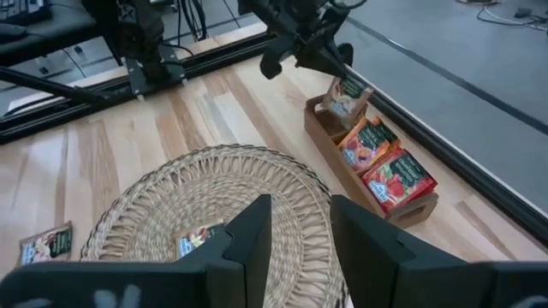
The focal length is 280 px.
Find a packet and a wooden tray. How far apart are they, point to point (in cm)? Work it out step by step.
Packet: at (44, 247), depth ≈ 41.2 cm
Wooden tray: at (421, 209), depth ≈ 35.3 cm
Difference across the image ≈ 53.4 cm
Depth difference = 41.2 − 35.3 = 5.9 cm
Total distance = √(difference across the image² + depth difference²) = √(53.4² + 5.9²) = 53.7 cm
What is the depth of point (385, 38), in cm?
237.6
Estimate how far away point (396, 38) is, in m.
2.366
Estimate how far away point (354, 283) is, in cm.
8.3
